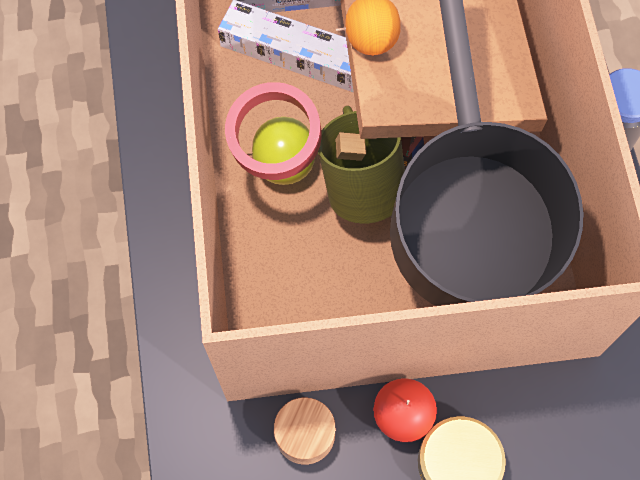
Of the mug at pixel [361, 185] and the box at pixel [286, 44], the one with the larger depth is the box.
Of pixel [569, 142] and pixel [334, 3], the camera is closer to pixel [569, 142].
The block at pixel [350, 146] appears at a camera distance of 100.7 cm.
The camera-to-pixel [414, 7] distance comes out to 103.1 cm.
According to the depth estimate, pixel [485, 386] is 101.4 cm from the camera.
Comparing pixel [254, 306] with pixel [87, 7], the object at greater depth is pixel [87, 7].
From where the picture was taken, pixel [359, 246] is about 107.2 cm away.
